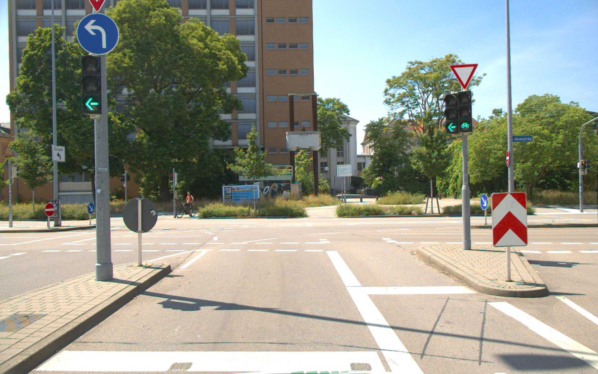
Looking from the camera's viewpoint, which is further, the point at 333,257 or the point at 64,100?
the point at 64,100

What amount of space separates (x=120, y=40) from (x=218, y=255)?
16.6 feet

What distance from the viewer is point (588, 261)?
31.2 ft

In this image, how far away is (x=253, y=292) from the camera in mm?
7245

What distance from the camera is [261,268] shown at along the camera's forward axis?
9.22 meters

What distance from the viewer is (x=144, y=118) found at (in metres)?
44.3

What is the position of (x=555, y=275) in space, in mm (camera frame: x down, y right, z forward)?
(1457, 4204, 8416)

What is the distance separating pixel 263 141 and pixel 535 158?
43752mm

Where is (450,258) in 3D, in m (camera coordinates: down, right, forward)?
(1.33, 2.76, 9.43)

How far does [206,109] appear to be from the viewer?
49031 mm

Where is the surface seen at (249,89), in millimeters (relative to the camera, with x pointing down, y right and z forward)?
(-13088, -8014, 73345)

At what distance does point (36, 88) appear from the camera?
4300 centimetres

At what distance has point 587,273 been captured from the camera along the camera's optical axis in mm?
8479

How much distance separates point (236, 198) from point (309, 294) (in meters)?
38.3

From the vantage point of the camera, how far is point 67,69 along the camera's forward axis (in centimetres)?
4484

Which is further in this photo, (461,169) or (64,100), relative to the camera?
(461,169)

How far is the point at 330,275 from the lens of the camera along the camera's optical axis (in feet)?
27.5

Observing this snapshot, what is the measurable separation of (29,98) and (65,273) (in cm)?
4305

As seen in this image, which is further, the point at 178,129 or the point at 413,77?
the point at 413,77

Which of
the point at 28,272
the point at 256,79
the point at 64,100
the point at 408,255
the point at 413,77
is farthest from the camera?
the point at 256,79

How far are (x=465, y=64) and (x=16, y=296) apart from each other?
29.6ft

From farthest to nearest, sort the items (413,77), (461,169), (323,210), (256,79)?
(256,79) → (413,77) → (461,169) → (323,210)

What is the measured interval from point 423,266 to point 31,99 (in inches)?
1728
